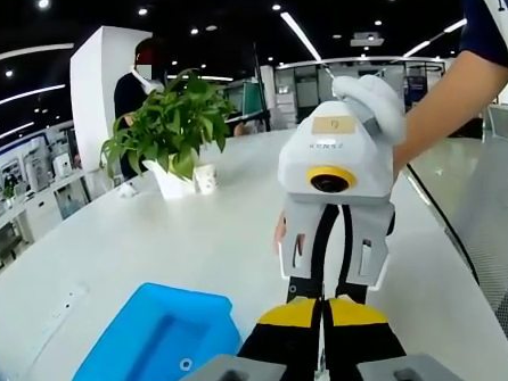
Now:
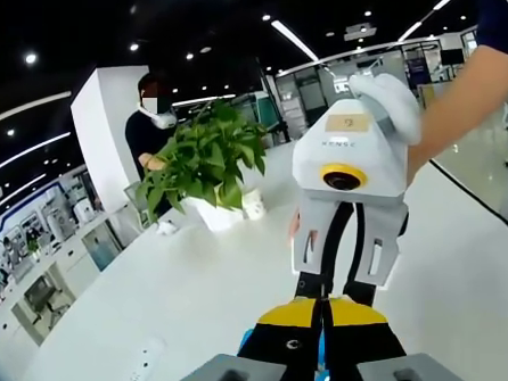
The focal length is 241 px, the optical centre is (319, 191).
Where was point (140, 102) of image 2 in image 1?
[134, 66]
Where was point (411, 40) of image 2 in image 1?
[417, 58]
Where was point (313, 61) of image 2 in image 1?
[316, 60]
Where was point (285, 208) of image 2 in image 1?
[237, 187]
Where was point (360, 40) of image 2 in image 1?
[366, 48]
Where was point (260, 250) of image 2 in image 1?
[197, 221]
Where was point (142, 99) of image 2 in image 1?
[138, 63]
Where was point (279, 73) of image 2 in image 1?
[280, 65]
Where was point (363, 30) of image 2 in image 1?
[371, 38]
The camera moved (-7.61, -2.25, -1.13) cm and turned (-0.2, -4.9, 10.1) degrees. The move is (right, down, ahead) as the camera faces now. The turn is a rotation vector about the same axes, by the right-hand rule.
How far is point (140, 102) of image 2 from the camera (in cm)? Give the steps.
Same point in image 1: (134, 66)
Lens distortion: too large to triangulate
Estimated depth ≈ 108.3 cm
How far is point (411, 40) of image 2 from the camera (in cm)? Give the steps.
Same point in image 1: (417, 58)
Lens distortion: too large to triangulate
Estimated depth ≈ 450.8 cm
